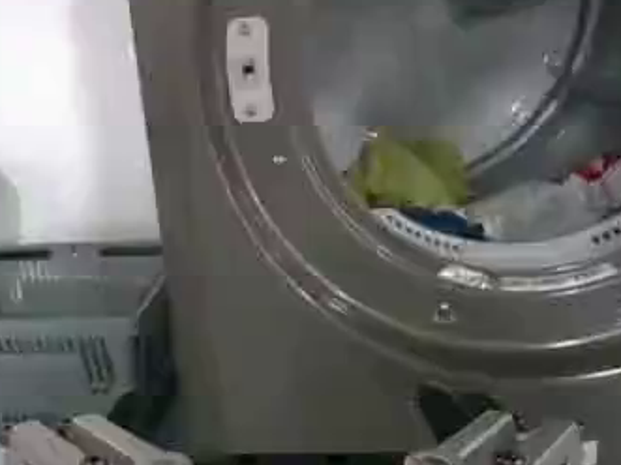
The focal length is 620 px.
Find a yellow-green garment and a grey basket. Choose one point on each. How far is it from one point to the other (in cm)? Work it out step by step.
Yellow-green garment: at (406, 173), depth ≈ 11.4 cm
Grey basket: at (27, 332), depth ≈ 8.8 cm
Offset across the image ≈ 6.6 cm
Depth offset = 11.4 - 8.8 = 2.6 cm
Distance = √(offset across the image² + depth offset²) = √(6.6² + 2.6²) = 7.1 cm
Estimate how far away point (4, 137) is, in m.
0.132
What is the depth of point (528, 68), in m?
0.116
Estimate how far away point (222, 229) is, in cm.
5.7
